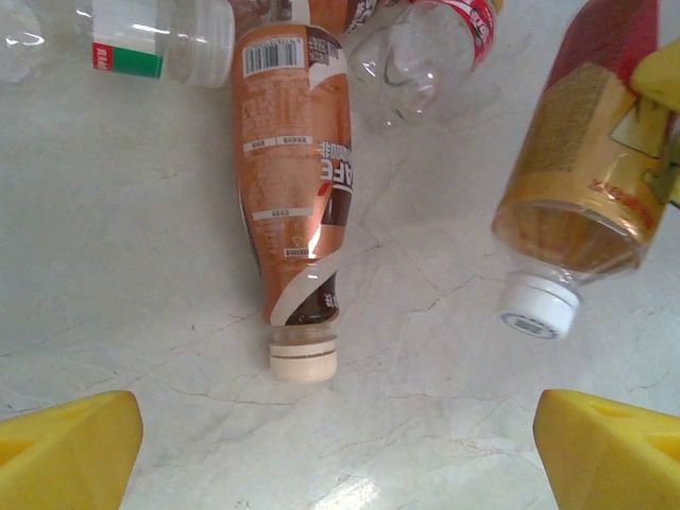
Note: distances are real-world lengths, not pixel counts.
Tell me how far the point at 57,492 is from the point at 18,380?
0.125 meters

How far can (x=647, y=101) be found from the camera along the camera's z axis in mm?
173

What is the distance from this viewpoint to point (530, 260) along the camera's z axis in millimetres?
187

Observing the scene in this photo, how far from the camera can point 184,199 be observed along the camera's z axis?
209 mm

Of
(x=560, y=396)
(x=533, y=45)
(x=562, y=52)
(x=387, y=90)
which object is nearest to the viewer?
(x=560, y=396)

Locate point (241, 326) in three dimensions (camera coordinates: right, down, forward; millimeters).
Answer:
(-46, 35, 210)

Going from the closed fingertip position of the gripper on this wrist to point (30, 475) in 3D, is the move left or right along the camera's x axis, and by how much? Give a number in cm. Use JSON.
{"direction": "left", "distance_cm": 4.6}

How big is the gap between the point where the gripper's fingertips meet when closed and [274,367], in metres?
0.108

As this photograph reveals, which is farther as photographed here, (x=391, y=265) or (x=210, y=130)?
(x=391, y=265)

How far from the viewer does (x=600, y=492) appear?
7.2 centimetres

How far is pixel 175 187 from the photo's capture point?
8.21 inches

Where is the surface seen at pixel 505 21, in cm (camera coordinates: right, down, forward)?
(15.8, -21.7, 38.1)

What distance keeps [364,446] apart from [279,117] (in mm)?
176

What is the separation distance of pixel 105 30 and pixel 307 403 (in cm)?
19.3

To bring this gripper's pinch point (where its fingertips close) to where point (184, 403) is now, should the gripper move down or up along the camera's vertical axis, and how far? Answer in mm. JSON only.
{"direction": "down", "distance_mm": 32}

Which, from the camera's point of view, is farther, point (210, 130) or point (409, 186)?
point (409, 186)

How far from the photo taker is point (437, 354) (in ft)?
0.865

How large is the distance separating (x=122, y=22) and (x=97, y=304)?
0.120m

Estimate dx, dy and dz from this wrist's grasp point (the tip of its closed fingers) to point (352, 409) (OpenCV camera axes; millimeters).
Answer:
(9, 49, 136)

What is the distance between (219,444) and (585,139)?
0.211 m

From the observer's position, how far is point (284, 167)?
18.0 centimetres

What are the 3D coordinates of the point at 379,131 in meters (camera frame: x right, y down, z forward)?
(0.031, -0.084, 0.280)

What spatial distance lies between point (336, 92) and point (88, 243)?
0.131m

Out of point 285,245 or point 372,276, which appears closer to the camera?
point 285,245

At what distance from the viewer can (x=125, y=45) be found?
173mm

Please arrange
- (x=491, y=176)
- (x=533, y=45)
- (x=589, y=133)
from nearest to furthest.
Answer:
(x=589, y=133)
(x=491, y=176)
(x=533, y=45)

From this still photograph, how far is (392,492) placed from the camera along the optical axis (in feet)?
0.753
